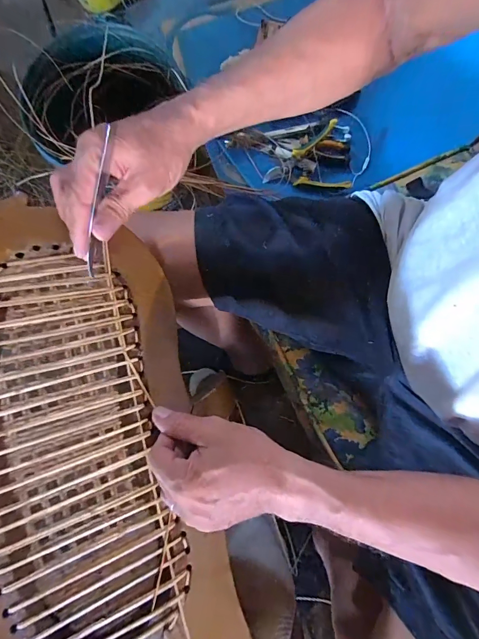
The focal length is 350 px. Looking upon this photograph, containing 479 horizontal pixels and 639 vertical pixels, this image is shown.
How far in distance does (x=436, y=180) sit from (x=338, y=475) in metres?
0.472

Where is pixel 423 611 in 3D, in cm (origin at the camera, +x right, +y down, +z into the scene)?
(18.4, 28.7, 36.7)

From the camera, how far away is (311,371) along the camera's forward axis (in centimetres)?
49.4

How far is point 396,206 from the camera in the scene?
41.5cm

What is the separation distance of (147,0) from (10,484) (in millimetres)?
1286

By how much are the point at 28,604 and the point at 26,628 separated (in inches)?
0.66

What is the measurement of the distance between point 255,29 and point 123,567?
95.9 cm

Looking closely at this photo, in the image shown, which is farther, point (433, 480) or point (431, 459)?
point (431, 459)

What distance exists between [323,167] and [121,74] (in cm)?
44.6

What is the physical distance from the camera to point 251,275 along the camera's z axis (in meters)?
0.430

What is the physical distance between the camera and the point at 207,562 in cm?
36.5

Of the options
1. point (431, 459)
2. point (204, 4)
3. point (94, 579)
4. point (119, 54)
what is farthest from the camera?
point (204, 4)

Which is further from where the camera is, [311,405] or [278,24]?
[278,24]

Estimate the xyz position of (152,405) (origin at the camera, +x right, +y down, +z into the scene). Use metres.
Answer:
(-0.084, 0.081, 0.354)

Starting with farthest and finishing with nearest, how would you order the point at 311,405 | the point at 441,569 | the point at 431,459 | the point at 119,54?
the point at 119,54 → the point at 311,405 → the point at 431,459 → the point at 441,569

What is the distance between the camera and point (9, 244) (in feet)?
1.040

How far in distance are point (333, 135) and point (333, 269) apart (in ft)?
1.527

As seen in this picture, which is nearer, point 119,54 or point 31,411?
point 31,411

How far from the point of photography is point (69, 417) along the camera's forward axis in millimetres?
330

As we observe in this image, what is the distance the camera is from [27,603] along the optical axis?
30.8 centimetres

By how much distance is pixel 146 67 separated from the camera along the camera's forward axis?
655mm

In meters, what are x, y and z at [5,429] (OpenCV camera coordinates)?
(-0.195, 0.090, 0.309)

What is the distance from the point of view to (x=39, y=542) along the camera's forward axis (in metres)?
0.314
